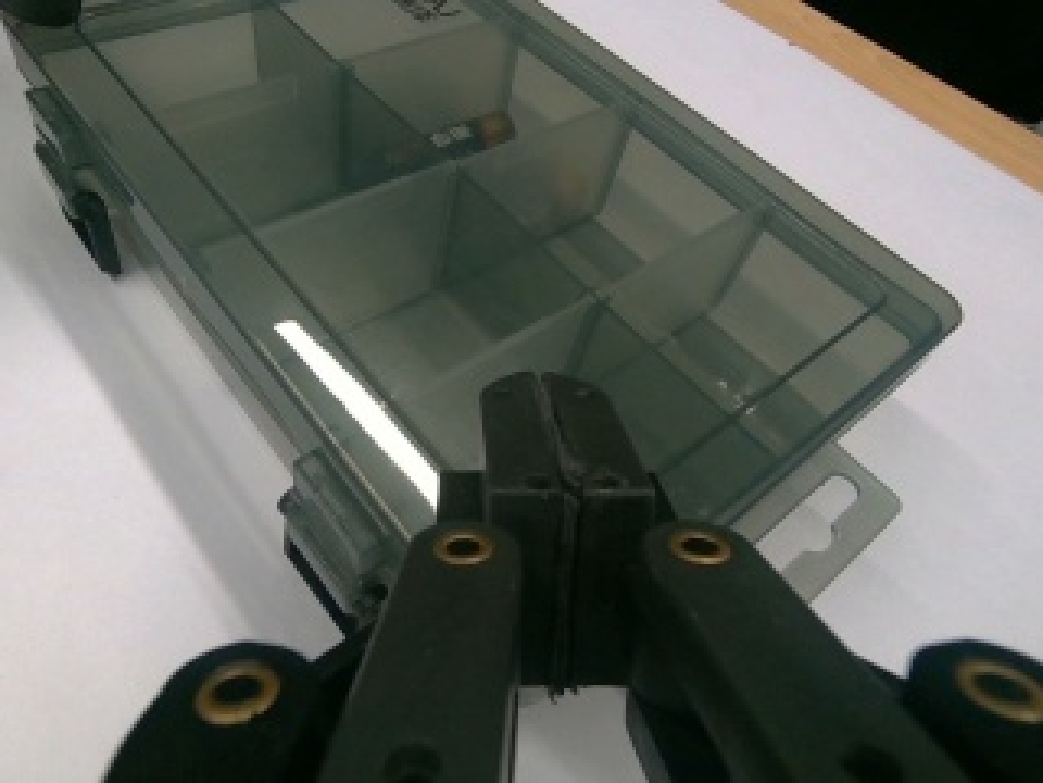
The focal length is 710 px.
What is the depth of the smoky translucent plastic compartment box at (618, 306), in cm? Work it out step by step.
True span ≈ 16.6 cm
Endpoints: (184, 306), (956, 306)
Span in the image = 956 − 184 = 772 px
Depth = focal length × true span ÷ span in the image = 710 × 16.6 ÷ 772 = 15.3 cm
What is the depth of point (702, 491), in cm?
10.8
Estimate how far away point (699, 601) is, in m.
0.06
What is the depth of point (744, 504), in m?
0.12
